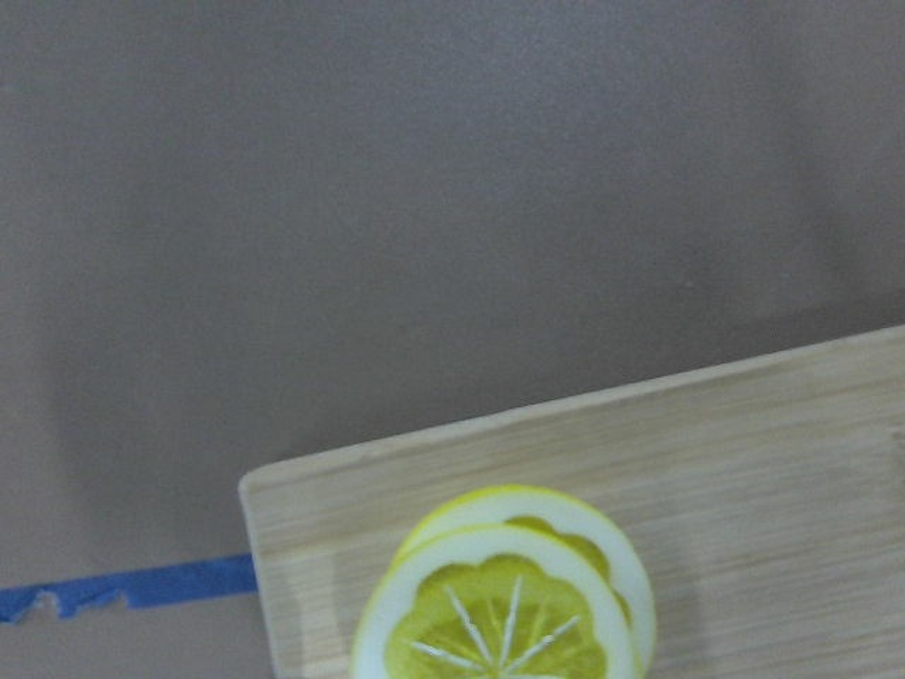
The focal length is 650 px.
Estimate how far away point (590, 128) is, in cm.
17.2
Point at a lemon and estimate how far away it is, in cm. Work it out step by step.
Position in the image: (485, 601)
Opposite edges: (369, 601), (615, 601)
Size in the image = 615 - 369 = 246 px
Physical size: about 4.9 cm
Distance = focal length * physical size / size in the image = 650 * 4.9 / 246 = 12.9 cm
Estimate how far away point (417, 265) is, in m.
0.172
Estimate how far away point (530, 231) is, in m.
0.171
